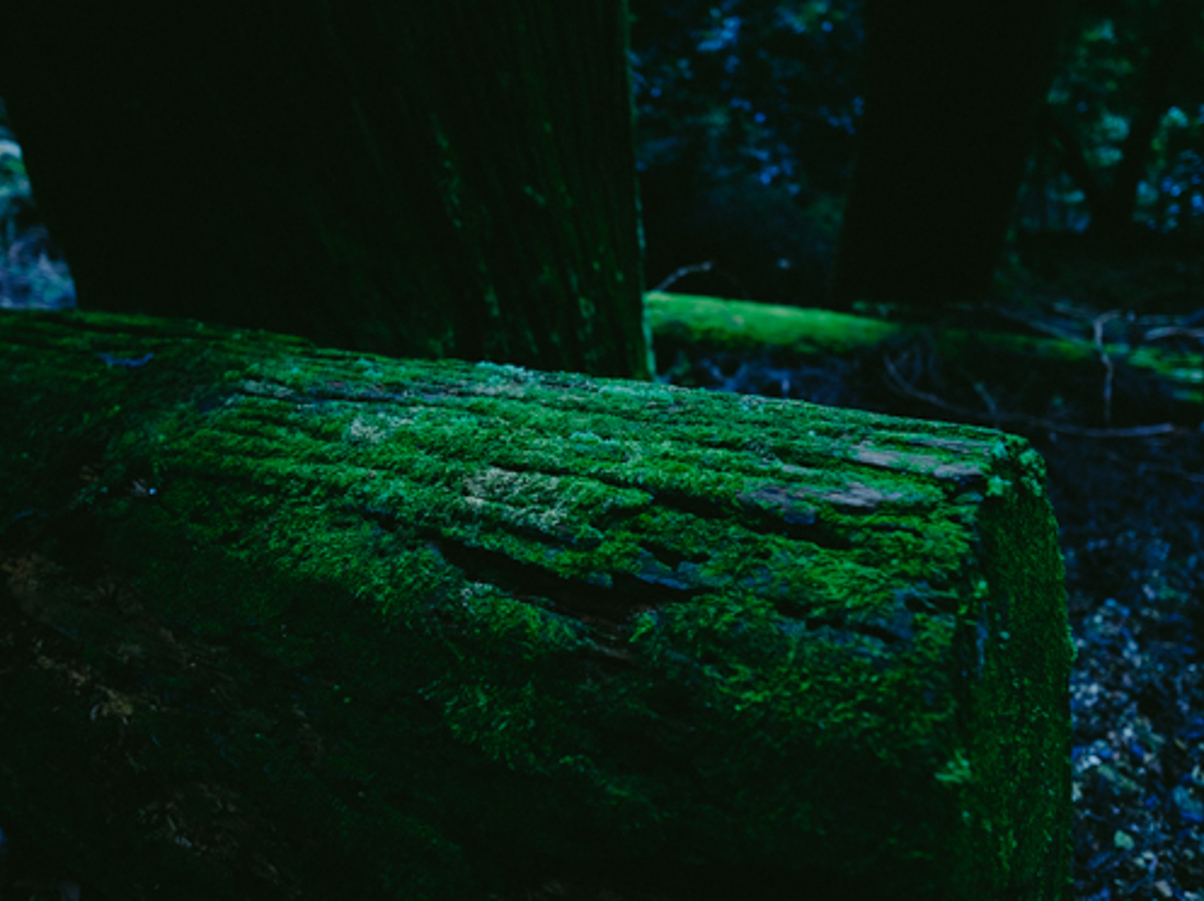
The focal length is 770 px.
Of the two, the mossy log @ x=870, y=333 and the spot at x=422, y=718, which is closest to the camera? The spot at x=422, y=718.
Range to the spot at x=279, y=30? 1.33 m.
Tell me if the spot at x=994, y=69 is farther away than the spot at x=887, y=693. Yes.
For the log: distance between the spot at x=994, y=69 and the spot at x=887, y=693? 2.38 m.
